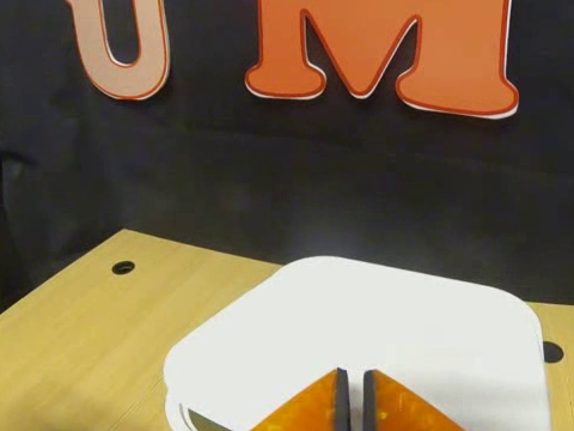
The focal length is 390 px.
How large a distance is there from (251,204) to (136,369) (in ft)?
1.23

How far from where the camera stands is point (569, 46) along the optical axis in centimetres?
31.8

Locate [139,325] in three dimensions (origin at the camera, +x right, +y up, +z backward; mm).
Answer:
(-260, -210, -603)

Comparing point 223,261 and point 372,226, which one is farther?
point 223,261

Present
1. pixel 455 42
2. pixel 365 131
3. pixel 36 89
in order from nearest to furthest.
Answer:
pixel 455 42 → pixel 365 131 → pixel 36 89

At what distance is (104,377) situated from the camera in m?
0.48

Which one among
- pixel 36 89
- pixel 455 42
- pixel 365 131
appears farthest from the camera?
pixel 36 89

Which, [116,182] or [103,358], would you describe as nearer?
[103,358]

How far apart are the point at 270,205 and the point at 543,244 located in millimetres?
466

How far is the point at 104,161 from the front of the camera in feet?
2.56

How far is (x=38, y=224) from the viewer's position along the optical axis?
0.77 m

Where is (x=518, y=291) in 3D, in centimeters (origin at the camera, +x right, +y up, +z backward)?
(40.4, -15.7, -57.7)

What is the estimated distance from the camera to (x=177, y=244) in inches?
33.06

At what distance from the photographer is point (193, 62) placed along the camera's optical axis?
54.4 cm

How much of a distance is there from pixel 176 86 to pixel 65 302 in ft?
1.65

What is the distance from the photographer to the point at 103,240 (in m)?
0.89

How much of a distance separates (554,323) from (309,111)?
0.55 meters

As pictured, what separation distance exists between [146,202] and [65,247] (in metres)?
0.26

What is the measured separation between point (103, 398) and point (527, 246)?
697 millimetres

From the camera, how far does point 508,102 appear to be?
0.40 metres

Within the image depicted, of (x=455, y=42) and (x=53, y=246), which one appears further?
(x=53, y=246)

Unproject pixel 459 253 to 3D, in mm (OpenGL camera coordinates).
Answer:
(280, -72, -578)

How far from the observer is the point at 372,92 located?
0.47 meters
